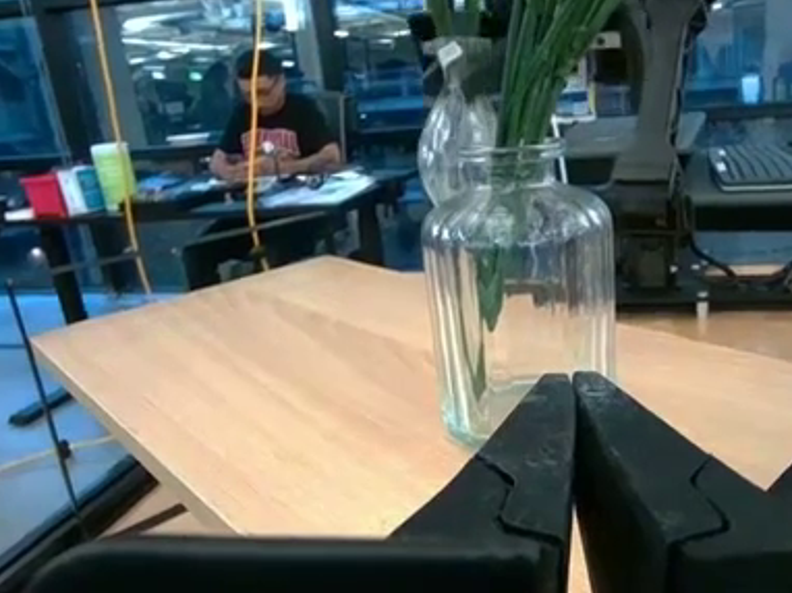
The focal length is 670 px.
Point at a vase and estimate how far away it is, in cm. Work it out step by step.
Pixel: (519, 233)
Opposite edges: (430, 300), (614, 285)
Size in the image = √((614 - 430)² + (300 - 285)²) = 185 px
True size ≈ 6.1 cm
Distance = focal length × true size / size in the image = 670 × 6.1 / 185 = 22.1 cm
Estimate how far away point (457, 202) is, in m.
0.22
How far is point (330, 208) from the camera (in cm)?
197.6
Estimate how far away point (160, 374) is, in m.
0.31
